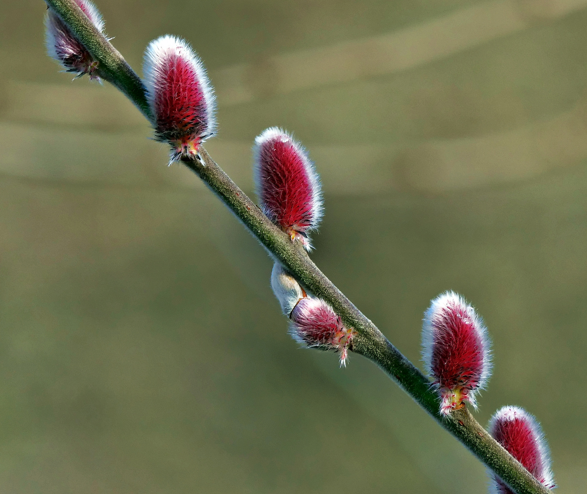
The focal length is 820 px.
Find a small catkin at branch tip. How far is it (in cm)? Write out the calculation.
Position in the image: (179, 96)
Edges: (166, 35), (193, 158)
Span in the image = √((193 − 166)² + (158 − 35)²) = 126 px
True span ≈ 1.9 cm
Depth = focal length × true span / span in the image = 820 × 1.9 / 126 = 12.4 cm
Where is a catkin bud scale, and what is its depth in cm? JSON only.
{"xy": [285, 289], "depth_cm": 13.4}
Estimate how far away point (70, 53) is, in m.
0.129
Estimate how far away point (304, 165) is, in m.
0.140
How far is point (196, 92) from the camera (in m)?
0.127
